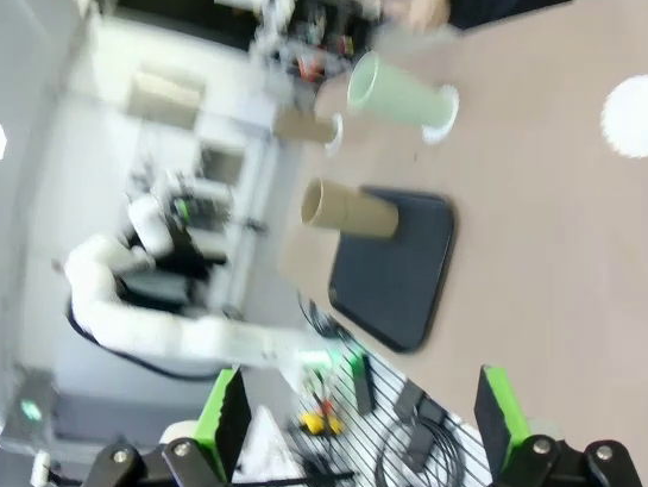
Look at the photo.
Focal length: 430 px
**Question:** What's the z-distance of the spot at column 36, row 317 from the camera?
(A) 5.9ft
(B) 12.8ft
**Answer:** (B) 12.8ft

**Question:** Between the spot at column 524, row 200 and the spot at column 48, row 183, which is at greater depth?
(A) the spot at column 524, row 200
(B) the spot at column 48, row 183
**Answer:** (B) the spot at column 48, row 183

**Question:** Any idea how far the spot at column 33, row 142 is from the spot at column 548, row 395?
(A) 7.3ft
(B) 14.8ft
**Answer:** (B) 14.8ft

